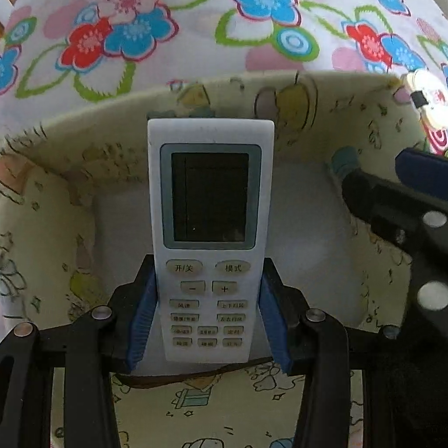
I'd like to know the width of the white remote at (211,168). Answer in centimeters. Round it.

4 centimeters.

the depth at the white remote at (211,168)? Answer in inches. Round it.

4 inches.

